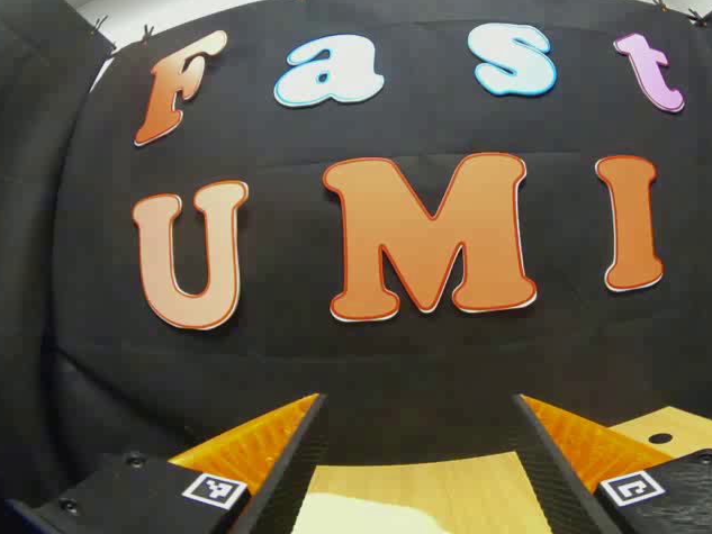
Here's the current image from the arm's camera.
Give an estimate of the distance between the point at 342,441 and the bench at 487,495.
0.330 metres
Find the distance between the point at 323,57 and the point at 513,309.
0.756 metres
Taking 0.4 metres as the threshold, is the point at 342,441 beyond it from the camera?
yes
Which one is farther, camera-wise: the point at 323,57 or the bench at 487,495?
the point at 323,57
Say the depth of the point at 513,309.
0.647 metres
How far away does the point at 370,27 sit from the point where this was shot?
0.671 metres
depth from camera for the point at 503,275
0.644 metres
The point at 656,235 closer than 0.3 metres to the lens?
no
